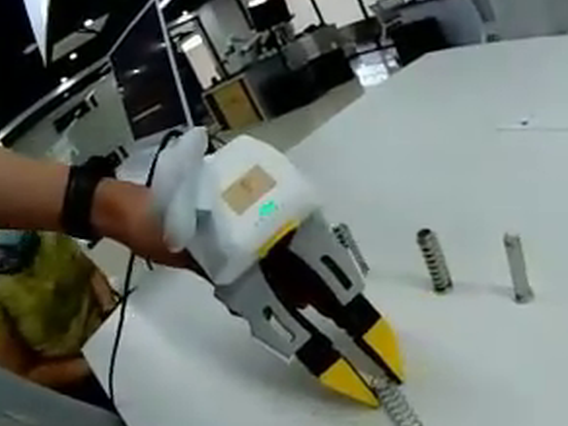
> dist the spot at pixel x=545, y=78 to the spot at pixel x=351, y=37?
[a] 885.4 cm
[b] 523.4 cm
b
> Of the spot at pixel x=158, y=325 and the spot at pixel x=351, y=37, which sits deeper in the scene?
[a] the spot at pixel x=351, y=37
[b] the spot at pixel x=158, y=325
a
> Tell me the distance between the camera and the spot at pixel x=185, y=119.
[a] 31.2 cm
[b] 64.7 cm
b
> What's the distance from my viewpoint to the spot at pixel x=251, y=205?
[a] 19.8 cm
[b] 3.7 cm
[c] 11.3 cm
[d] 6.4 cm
a
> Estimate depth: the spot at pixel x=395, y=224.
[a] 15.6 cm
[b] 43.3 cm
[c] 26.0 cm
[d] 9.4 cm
b
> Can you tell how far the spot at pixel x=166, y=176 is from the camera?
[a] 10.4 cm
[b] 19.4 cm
b
